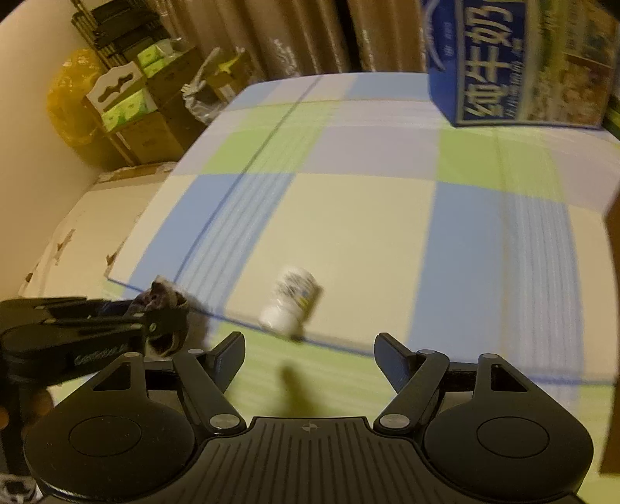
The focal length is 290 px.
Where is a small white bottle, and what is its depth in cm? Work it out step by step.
Pixel: (295, 287)
Opposite edges: (274, 333), (305, 270)
Apparent size = √((305 − 274)² + (333 − 270)²) = 70 px
Real size ≈ 4.9 cm
Depth = focal length × real size / apparent size = 290 × 4.9 / 70 = 20.3 cm
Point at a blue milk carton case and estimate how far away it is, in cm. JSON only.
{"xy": [504, 62], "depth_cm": 20.0}
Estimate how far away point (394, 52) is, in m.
1.01
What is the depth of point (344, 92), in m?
0.39
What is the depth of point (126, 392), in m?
0.06
